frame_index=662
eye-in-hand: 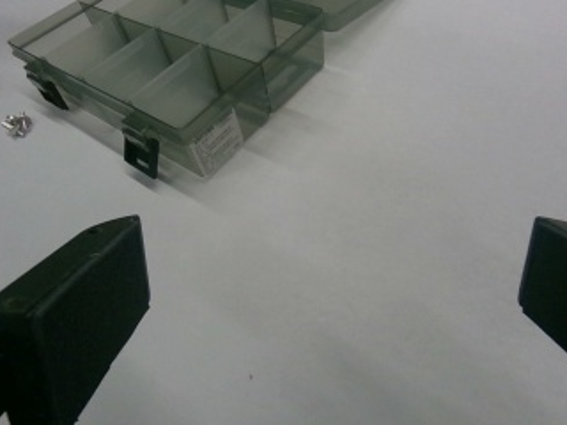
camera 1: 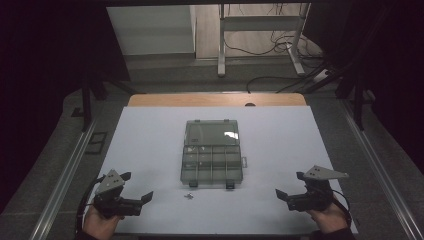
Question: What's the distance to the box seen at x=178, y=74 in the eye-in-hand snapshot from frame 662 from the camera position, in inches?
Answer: Estimated at 9.3 inches.

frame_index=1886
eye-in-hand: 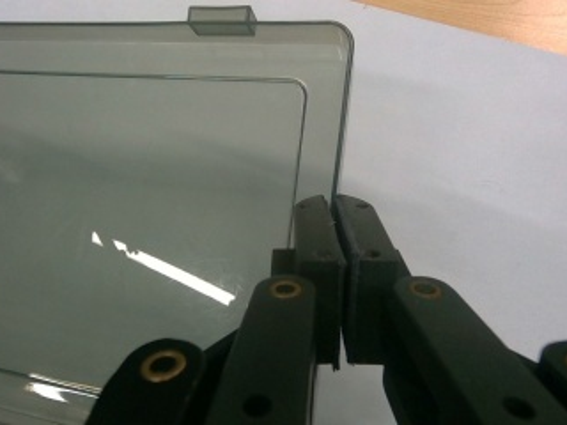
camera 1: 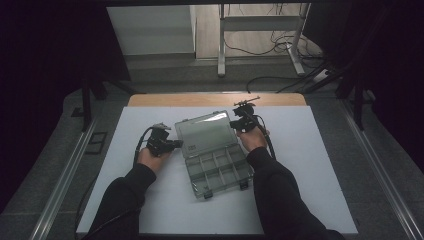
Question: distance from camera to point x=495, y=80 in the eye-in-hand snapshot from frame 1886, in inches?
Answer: Maybe 7.0 inches.

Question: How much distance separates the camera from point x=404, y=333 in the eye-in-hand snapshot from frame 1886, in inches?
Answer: Roughly 2.5 inches.

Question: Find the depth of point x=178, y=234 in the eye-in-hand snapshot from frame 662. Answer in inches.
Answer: Roughly 8.4 inches.

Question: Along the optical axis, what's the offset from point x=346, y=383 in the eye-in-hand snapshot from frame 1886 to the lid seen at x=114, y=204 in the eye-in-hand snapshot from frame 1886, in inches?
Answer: 1.8 inches, approximately.

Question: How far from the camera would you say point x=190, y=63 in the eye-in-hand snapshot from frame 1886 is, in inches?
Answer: The camera is 8.1 inches from point x=190, y=63 in the eye-in-hand snapshot from frame 1886.

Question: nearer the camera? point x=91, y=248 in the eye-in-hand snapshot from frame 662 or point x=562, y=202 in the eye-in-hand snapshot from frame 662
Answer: Point x=91, y=248 in the eye-in-hand snapshot from frame 662 is nearer.

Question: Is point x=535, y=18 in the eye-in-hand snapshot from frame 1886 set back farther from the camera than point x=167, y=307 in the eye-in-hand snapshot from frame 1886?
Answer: Yes.

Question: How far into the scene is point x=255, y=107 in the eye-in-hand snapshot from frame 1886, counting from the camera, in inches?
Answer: Its depth is about 7.5 inches.

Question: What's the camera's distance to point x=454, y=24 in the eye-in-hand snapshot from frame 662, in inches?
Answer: 11.2 inches or so.

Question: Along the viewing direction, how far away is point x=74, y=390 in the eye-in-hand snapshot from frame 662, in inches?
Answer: The depth is 2.6 inches.

